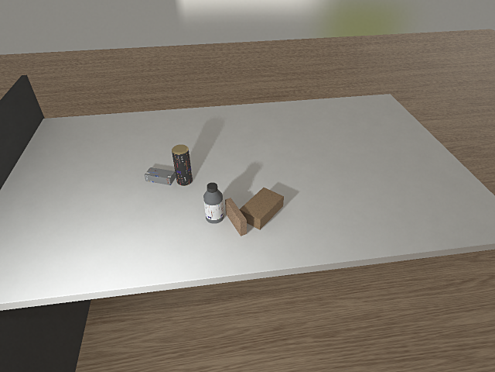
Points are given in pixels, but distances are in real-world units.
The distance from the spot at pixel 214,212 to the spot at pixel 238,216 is 3 inches.
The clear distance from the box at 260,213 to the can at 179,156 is 9 inches.
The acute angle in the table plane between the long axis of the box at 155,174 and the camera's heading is 75°.
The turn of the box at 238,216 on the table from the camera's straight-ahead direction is 27°.
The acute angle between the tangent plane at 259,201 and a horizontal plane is 0°.
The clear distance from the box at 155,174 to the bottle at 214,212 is 8 inches.
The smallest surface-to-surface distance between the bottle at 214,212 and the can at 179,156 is 6 inches.
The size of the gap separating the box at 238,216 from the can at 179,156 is 7 inches.
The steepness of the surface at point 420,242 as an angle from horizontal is 0°.
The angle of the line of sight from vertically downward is 50°.
